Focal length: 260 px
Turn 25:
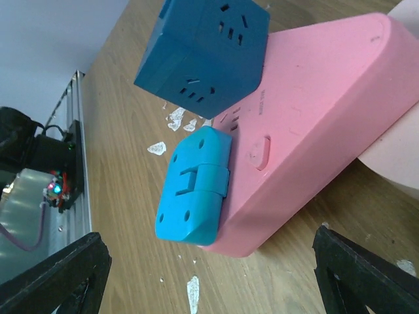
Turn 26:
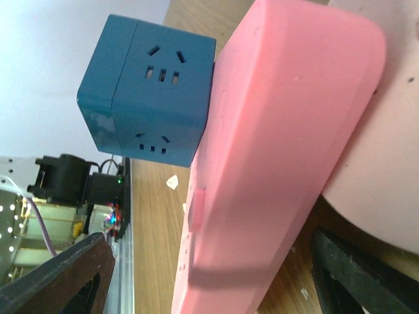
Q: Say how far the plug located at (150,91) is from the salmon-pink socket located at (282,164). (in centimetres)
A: It's about 7.7 cm.
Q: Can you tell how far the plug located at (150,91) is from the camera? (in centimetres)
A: It's 11.8 cm away.
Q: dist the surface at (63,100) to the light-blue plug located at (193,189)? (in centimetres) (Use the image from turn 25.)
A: My estimate is 68.4 cm.
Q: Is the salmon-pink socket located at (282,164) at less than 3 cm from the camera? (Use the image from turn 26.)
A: no
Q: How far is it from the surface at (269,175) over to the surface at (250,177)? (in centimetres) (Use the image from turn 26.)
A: Around 0.5 cm.
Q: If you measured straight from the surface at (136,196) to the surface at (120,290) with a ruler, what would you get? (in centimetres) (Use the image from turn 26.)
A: It's about 14.2 cm.
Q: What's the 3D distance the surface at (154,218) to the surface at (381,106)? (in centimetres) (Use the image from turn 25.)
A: My estimate is 20.9 cm.
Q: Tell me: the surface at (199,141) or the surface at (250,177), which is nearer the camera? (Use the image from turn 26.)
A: The surface at (250,177), I think.
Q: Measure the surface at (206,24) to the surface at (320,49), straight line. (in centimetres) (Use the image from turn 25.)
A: About 5.7 cm apart.
